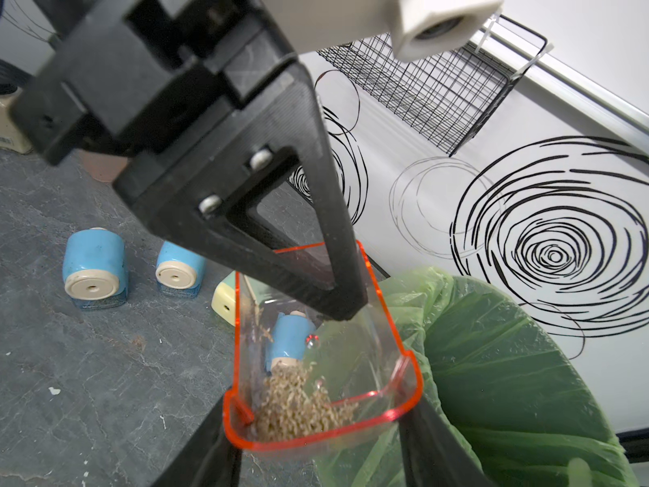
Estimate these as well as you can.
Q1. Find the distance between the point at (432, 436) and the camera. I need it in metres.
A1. Around 0.070 metres

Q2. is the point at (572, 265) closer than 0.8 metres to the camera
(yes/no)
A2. Yes

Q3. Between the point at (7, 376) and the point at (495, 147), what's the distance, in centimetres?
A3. Around 69.5 centimetres

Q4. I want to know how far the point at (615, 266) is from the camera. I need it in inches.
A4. Around 16.5 inches

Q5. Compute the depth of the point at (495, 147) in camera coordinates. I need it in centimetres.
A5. Around 45.0 centimetres

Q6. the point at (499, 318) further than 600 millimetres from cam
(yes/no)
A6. No

